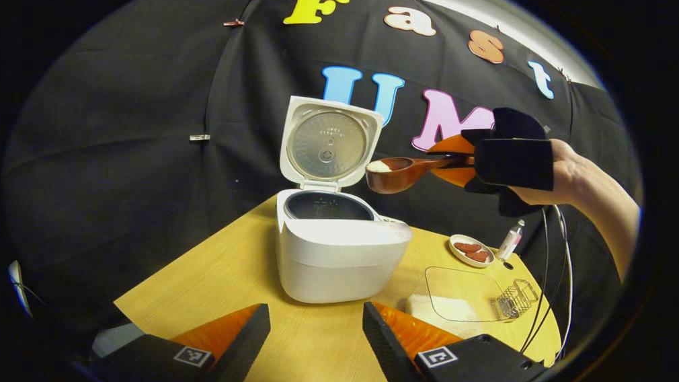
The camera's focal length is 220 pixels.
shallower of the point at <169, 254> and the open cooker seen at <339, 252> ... The open cooker seen at <339, 252>
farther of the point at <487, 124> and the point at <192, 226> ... The point at <192, 226>
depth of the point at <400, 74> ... 29.5 inches
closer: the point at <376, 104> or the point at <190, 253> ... The point at <190, 253>
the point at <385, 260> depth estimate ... 13.8 inches
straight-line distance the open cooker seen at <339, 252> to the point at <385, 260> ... 3.8 inches
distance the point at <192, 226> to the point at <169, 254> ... 7.9 inches
